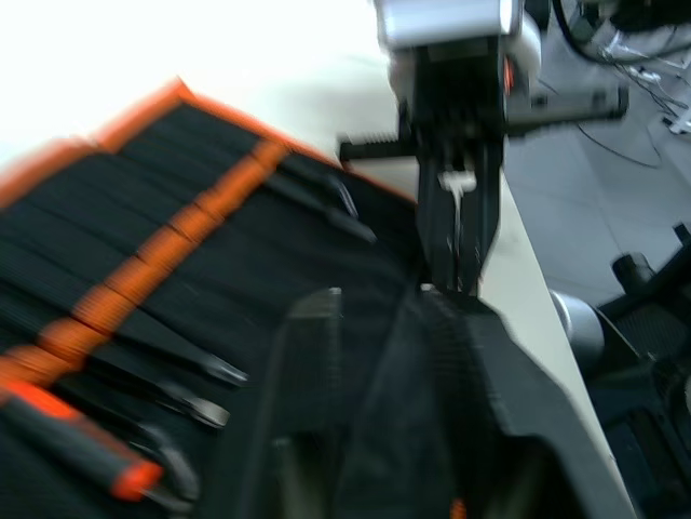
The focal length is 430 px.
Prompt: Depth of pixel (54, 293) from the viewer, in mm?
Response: Approx. 137 millimeters

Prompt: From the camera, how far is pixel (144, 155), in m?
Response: Approx. 0.193 meters

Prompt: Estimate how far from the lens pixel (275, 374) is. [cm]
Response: Approx. 6.6 centimeters

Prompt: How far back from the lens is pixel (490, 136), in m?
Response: Approx. 0.171 meters

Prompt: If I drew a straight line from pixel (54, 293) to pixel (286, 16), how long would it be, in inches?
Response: Approx. 11.9 inches

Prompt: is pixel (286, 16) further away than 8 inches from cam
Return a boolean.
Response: True

